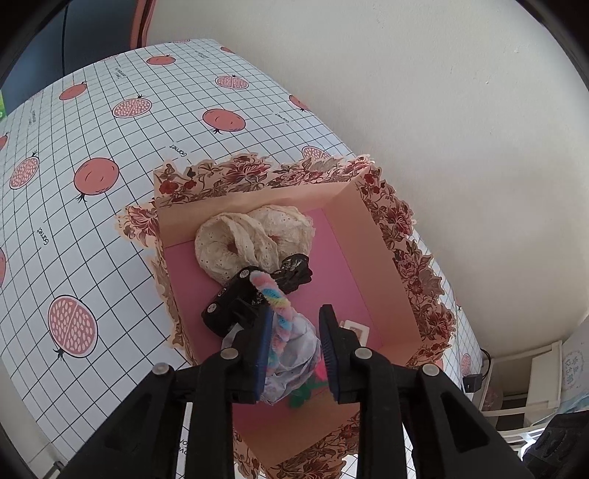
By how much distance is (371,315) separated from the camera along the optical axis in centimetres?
29.1

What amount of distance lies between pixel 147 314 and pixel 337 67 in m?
0.564

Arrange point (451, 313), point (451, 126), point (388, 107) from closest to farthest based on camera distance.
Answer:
point (451, 313)
point (451, 126)
point (388, 107)

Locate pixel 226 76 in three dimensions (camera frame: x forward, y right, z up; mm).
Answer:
(357, -144, 377)

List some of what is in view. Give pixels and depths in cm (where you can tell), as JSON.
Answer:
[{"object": "black hair clip", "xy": [294, 274], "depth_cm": 22.1}, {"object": "white shelf", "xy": [533, 387]}, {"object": "pale sheer scrunchie", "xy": [294, 357], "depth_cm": 17.2}, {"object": "cream lace scrunchie", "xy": [239, 240]}, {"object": "rainbow fuzzy hair band", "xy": [274, 294]}, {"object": "floral paper box", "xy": [397, 235], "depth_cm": 23.3}]

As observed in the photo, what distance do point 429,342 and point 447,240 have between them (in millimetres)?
336

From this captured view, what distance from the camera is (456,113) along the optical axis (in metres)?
0.282

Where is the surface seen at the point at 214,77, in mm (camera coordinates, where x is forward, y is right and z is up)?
(341, -165, 365)

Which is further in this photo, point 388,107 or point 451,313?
point 388,107

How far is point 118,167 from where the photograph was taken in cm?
20.7

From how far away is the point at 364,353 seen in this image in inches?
2.96

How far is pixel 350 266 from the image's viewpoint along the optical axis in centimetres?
30.2

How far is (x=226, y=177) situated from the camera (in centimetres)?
15.4

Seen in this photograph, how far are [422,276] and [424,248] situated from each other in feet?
0.807

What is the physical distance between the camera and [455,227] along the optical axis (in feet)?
1.359

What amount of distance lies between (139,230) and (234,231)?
0.092 metres

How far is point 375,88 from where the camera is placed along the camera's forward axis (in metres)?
0.358

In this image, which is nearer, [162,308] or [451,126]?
[162,308]
